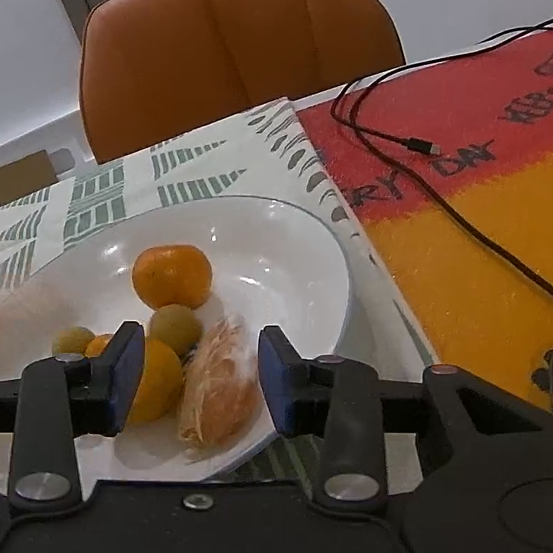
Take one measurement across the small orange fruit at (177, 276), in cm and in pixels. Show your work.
True span ≈ 4.3 cm
Endpoints: (132, 277), (211, 276)
Span in pixels = √((211 − 132)² + (277 − 276)²) = 79 px
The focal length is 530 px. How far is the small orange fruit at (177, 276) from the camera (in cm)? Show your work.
Distance = focal length × true span ÷ span in pixels = 530 × 4.3 ÷ 79 = 28.8 cm
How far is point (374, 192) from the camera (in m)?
0.340
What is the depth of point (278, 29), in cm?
76.1
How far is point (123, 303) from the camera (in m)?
0.310
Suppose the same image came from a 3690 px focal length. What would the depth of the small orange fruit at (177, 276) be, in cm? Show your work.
Distance = focal length × true span ÷ span in pixels = 3690 × 4.3 ÷ 79 = 200.8 cm
